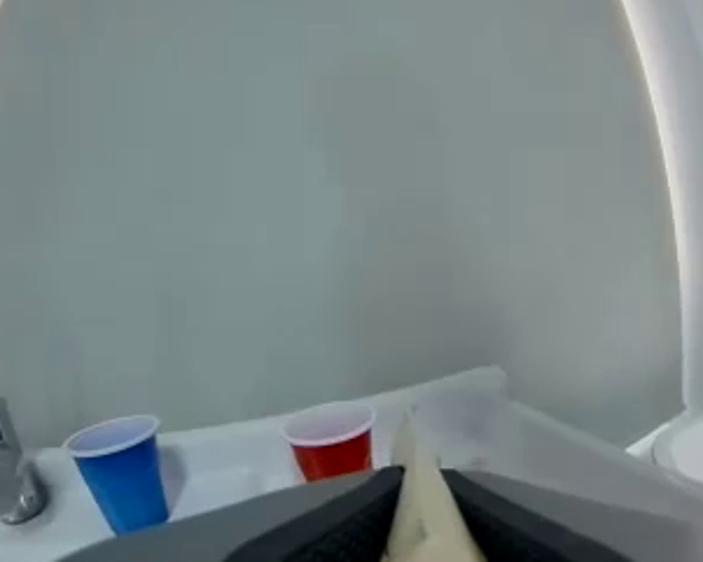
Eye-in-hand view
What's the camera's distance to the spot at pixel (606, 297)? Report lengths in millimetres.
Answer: 642 mm
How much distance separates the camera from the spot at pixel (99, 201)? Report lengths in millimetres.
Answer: 471 mm
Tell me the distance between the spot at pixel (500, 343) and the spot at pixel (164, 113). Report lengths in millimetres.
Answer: 663 mm
